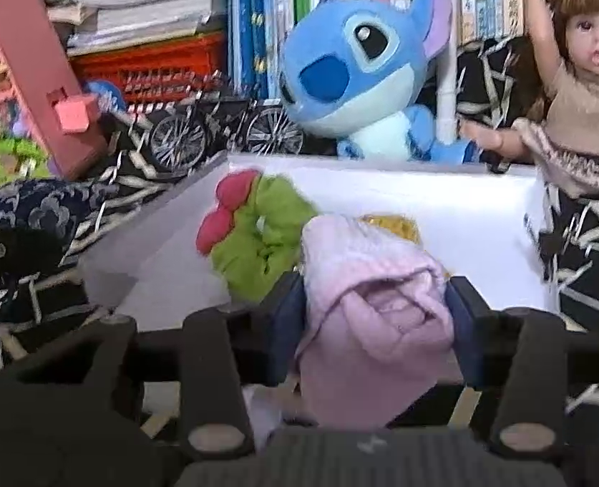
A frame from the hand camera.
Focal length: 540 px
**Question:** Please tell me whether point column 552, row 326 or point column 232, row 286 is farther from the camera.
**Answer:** Point column 232, row 286.

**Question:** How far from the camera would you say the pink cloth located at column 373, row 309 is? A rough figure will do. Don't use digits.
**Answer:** Fourteen centimetres.

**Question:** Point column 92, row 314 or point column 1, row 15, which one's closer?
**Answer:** Point column 92, row 314.

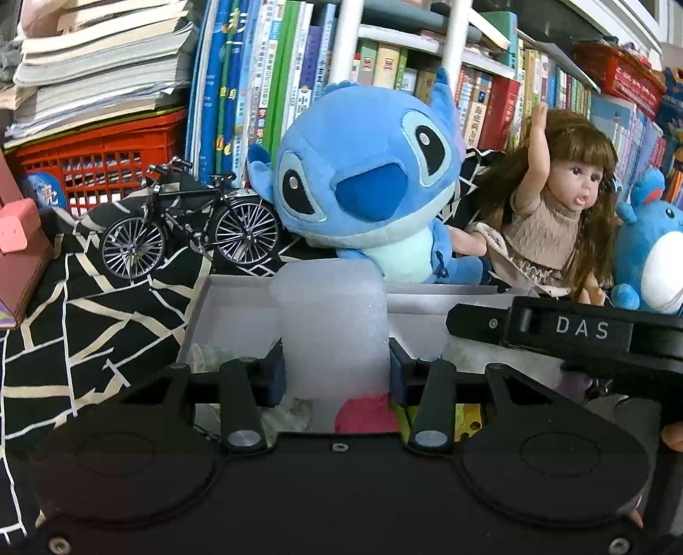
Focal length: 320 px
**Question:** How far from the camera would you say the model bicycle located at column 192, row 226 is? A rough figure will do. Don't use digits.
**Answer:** Twenty-eight centimetres.

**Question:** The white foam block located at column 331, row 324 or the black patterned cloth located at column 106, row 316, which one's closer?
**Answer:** The white foam block.

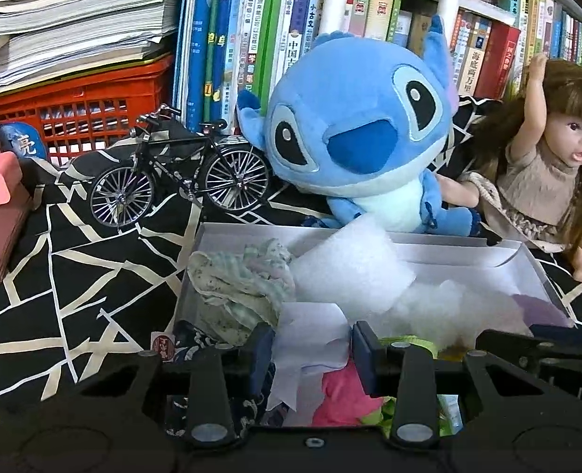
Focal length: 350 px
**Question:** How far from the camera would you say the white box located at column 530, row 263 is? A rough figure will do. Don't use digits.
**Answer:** Twenty-eight centimetres.

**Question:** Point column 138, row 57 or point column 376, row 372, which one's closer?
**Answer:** Point column 376, row 372.

